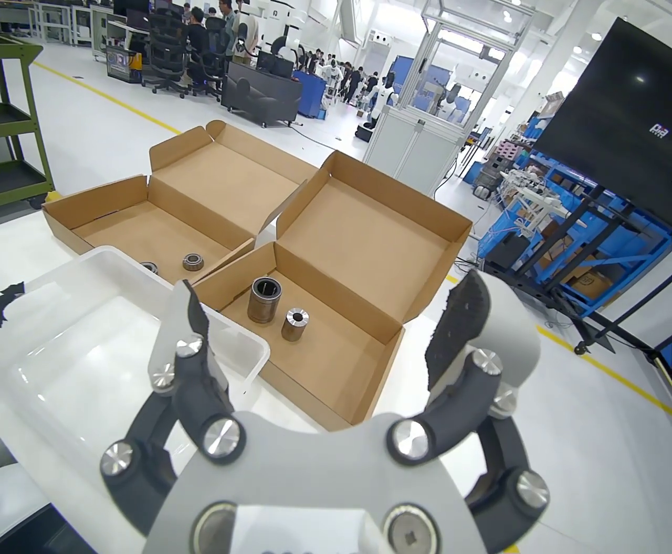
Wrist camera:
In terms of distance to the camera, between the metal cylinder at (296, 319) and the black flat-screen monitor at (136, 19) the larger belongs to the black flat-screen monitor.
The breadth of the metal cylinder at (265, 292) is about 46 millimetres.
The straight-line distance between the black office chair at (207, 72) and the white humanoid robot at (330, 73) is 3051 millimetres.
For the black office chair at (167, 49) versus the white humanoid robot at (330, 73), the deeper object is the white humanoid robot.
